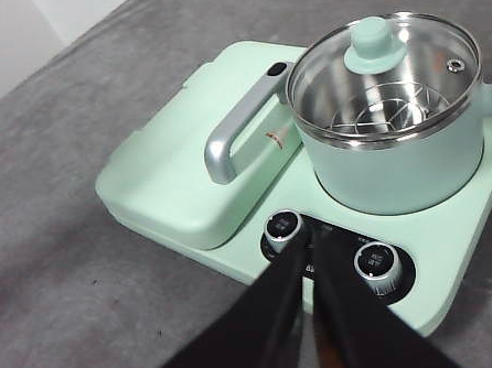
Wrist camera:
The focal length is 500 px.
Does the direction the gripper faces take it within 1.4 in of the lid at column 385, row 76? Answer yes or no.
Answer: No.
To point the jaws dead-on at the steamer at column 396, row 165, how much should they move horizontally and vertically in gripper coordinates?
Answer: Aligning the claw with the steamer at column 396, row 165 in the end effector's frame takes 2.6 in to the right and 3.2 in down.
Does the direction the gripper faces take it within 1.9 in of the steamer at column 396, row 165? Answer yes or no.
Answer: No.
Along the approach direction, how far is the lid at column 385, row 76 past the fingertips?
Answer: The forward offset of the lid at column 385, row 76 from the gripper's fingertips along the approach axis is 10.7 in.
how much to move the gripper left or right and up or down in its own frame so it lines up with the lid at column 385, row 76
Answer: In the gripper's own frame, pointing the fingers straight at the lid at column 385, row 76 calls for a shift of 2.4 in to the right and 1.0 in down.
